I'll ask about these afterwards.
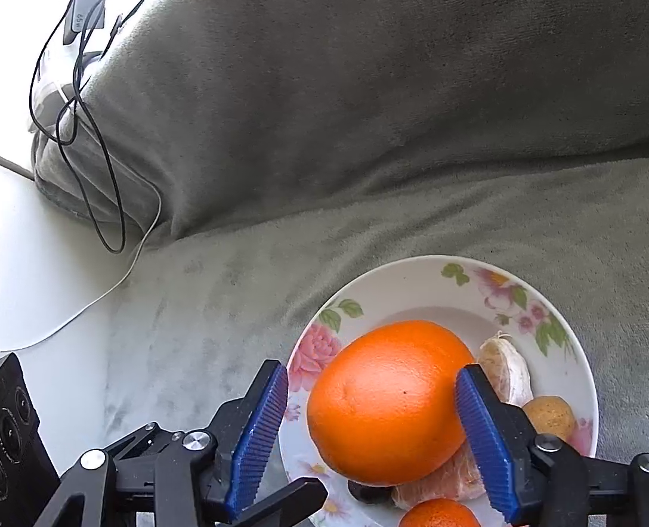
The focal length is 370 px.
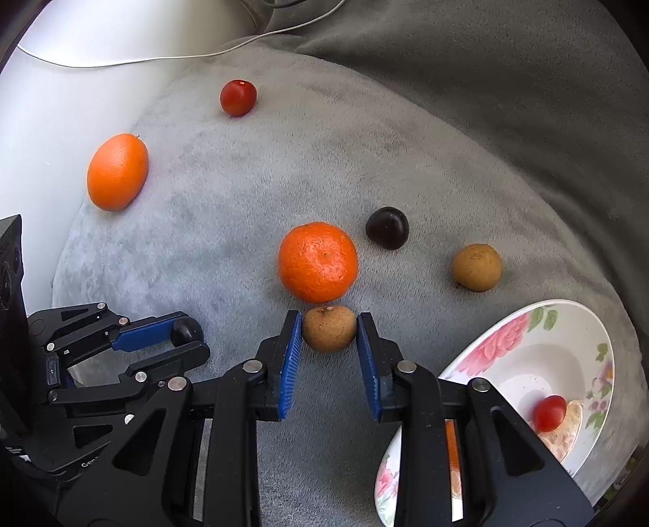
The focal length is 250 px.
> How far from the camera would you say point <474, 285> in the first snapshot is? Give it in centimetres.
That's 17.3 cm.
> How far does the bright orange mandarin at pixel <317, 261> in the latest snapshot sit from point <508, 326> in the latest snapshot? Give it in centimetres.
About 9.8 cm apart.
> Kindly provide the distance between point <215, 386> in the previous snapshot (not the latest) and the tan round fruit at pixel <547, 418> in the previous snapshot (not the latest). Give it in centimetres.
That's roughly 27.0 cm.
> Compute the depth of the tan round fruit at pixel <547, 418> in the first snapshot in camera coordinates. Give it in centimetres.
11.4 cm.
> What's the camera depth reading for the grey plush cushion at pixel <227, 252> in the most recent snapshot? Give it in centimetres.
Depth: 15.5 cm.
